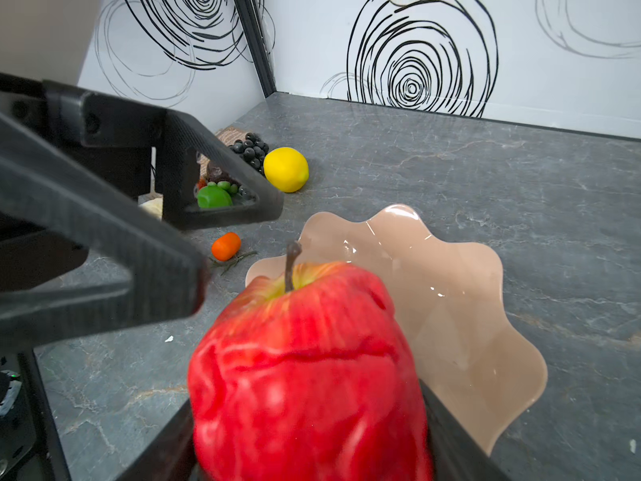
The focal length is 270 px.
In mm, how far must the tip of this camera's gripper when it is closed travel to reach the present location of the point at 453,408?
172

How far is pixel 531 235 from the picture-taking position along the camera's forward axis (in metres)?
0.329

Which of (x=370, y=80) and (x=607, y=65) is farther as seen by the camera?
(x=370, y=80)

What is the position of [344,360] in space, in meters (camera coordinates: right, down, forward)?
(0.005, 0.026, 0.062)

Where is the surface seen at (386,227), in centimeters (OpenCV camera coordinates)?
(7.5, -1.4, 31.4)

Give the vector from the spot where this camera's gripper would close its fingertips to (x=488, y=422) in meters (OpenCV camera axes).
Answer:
(0.117, 0.065, 0.092)

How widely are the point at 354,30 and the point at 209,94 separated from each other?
1.267 ft

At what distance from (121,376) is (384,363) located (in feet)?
1.239

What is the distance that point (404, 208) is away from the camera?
303 mm

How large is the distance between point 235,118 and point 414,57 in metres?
0.489

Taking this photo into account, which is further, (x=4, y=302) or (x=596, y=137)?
(x=596, y=137)

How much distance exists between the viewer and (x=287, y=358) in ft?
0.197

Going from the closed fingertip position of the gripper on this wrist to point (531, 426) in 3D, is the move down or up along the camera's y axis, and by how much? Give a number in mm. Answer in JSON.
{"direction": "down", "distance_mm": 89}

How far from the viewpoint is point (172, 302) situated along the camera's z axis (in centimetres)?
6.2

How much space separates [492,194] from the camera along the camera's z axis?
1.246 feet

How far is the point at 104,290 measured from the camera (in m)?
0.060

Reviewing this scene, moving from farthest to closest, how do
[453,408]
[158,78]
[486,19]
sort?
1. [158,78]
2. [486,19]
3. [453,408]

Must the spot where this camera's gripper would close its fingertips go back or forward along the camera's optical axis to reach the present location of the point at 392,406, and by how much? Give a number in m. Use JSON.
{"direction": "back", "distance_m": 0.034}

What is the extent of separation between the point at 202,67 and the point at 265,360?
2.580 ft

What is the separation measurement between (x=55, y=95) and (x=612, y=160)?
567 millimetres

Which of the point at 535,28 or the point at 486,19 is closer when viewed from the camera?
the point at 535,28

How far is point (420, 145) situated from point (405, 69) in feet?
0.637

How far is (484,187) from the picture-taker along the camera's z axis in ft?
1.278

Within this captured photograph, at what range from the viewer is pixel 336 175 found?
18.63 inches

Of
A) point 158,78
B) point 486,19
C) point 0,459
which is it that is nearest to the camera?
point 0,459

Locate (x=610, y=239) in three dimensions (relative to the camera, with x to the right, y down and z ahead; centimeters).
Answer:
(31.7, -0.1, 30.8)

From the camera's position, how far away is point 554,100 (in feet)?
1.476
